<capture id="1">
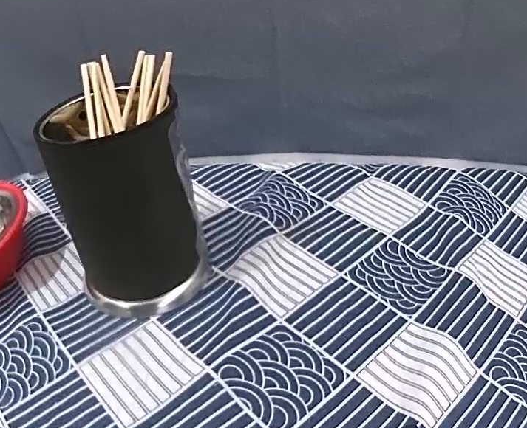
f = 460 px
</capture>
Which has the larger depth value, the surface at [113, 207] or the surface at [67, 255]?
the surface at [67, 255]

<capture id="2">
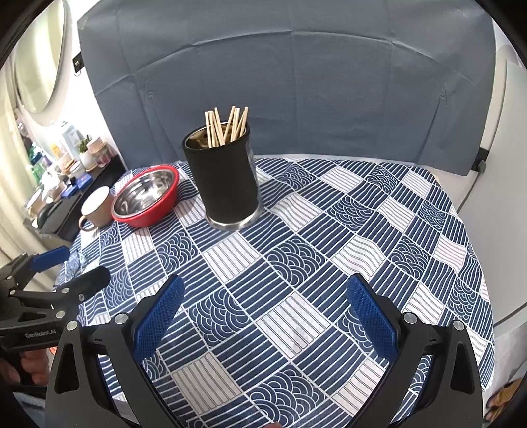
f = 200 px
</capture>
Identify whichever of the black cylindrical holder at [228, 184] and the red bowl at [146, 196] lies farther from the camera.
the red bowl

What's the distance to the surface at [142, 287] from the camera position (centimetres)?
30 centimetres

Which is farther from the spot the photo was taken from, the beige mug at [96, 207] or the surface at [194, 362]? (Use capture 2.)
the beige mug at [96, 207]

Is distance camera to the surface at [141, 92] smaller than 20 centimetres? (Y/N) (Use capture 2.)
N

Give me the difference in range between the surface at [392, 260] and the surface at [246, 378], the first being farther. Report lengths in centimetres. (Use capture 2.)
8 centimetres

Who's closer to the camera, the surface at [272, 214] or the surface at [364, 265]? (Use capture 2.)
the surface at [364, 265]

